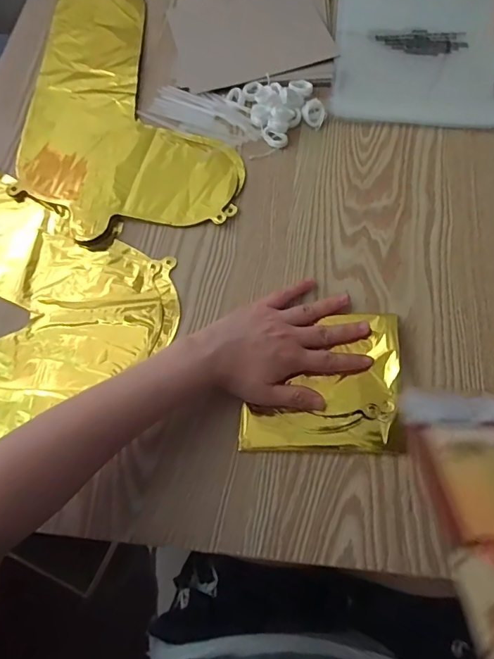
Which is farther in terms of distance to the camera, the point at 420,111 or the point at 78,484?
the point at 420,111

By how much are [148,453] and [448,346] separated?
0.288 m

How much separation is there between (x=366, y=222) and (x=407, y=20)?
31.3 centimetres

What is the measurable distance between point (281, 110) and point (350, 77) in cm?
10.8

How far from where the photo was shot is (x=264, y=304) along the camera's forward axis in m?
0.426

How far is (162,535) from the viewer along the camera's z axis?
1.300 ft

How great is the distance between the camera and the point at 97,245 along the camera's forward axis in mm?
497

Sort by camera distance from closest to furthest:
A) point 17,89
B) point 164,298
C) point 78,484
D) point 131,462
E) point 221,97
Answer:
point 78,484
point 131,462
point 164,298
point 221,97
point 17,89

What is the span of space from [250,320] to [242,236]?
113mm

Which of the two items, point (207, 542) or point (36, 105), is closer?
point (207, 542)

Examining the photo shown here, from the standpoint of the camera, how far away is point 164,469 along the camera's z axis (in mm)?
414

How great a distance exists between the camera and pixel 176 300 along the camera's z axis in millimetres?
463

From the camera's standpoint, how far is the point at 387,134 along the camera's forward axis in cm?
49.4

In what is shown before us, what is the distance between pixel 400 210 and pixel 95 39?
1.531 feet

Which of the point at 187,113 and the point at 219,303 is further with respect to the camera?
the point at 187,113

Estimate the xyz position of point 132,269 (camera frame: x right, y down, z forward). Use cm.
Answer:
(-11.4, -6.5, 47.9)

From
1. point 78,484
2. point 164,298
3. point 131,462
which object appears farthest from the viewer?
point 164,298

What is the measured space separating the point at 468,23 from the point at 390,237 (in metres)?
0.338

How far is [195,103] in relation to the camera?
540 mm

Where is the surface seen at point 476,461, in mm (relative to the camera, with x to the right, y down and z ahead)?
(144, 81, 271)

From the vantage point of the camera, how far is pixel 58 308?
480 millimetres

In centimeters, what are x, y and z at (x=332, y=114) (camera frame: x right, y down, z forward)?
(10.3, -26.1, 50.9)

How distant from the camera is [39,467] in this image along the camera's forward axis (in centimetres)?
34.0
